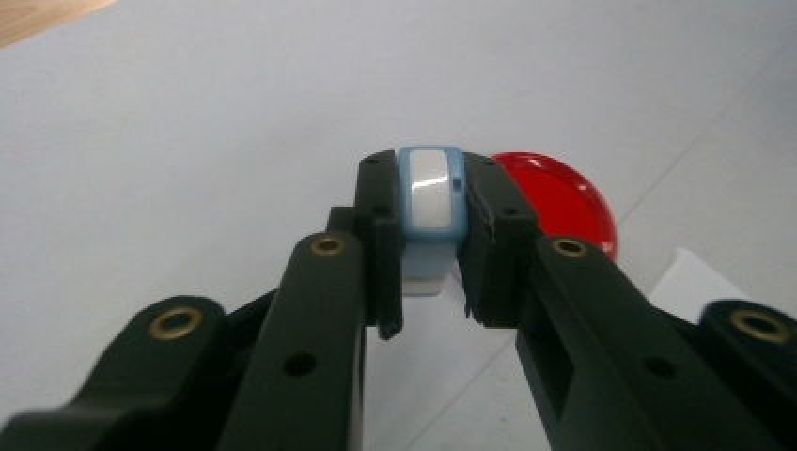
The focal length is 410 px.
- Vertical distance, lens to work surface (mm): 173
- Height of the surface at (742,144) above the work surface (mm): 0
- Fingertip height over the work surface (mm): 78
